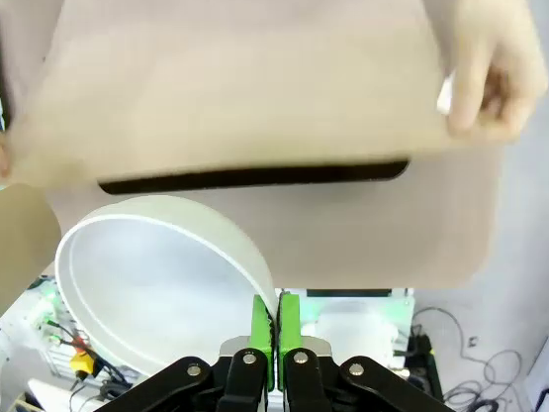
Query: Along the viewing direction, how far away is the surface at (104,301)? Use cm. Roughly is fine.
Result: 18 cm
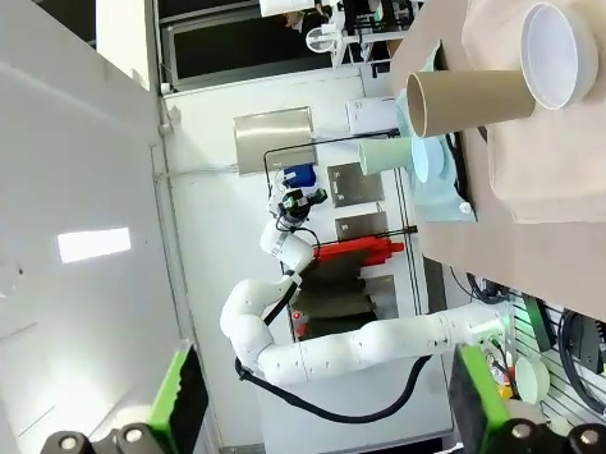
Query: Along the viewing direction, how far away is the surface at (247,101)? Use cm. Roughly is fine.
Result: 414 cm
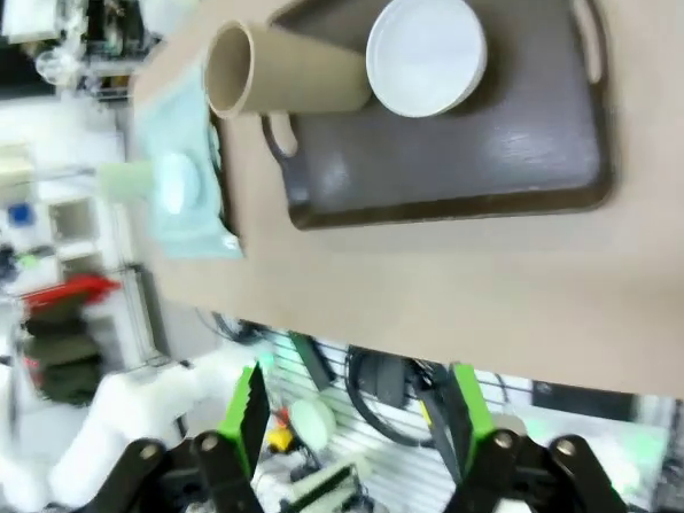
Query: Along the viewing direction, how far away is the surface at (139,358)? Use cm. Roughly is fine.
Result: 396 cm
